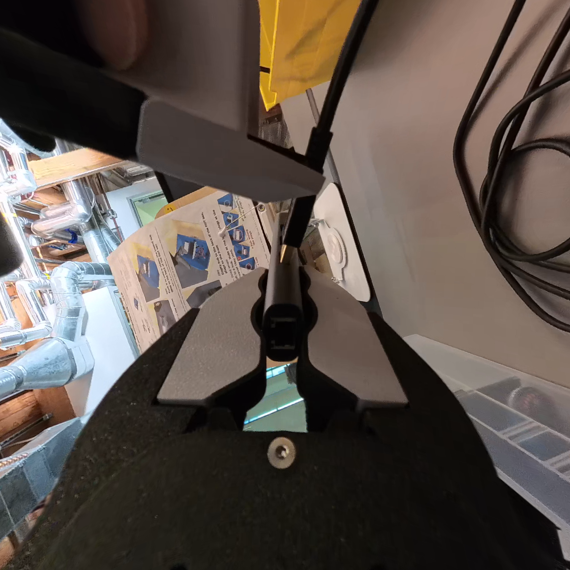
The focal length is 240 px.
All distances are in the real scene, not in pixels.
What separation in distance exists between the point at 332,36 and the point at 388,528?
1.132 feet

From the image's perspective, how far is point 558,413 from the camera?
5.95 inches

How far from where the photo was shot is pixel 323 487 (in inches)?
1.76

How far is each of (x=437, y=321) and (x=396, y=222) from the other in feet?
0.417

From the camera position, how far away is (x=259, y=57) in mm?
91

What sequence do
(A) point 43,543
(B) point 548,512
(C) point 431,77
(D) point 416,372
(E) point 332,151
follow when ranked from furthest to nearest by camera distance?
(E) point 332,151 > (C) point 431,77 > (B) point 548,512 > (D) point 416,372 > (A) point 43,543

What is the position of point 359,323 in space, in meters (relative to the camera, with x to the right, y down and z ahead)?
(0.028, 0.014, 0.088)

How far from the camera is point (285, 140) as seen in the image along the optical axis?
2979mm

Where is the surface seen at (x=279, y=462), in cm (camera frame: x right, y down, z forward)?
(-0.1, 3.6, 4.9)

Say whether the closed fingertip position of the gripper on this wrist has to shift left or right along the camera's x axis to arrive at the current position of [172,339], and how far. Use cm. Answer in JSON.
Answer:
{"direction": "left", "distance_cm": 3.7}

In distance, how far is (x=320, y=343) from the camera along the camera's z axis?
0.080 m

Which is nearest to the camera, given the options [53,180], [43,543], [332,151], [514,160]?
[43,543]

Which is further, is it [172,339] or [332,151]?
[332,151]

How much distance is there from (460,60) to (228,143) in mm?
212

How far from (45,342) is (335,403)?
304.2cm

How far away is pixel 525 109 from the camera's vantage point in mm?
137

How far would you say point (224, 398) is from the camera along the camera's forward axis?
0.213 ft

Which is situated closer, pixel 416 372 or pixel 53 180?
pixel 416 372

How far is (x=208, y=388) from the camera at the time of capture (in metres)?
0.065

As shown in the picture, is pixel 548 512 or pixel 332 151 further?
pixel 332 151

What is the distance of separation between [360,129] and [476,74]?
0.155 m

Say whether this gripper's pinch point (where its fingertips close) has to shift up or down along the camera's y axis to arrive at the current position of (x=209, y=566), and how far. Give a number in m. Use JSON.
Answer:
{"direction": "down", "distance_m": 0.051}

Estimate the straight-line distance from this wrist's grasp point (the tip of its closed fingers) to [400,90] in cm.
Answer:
22.1

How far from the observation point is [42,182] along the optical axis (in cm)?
245.7

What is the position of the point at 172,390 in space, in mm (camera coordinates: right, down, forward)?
(-30, 29, 65)

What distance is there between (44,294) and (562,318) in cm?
364.5

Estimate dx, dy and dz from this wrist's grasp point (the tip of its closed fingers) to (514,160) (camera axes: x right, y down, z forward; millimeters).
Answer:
(151, -74, 13)
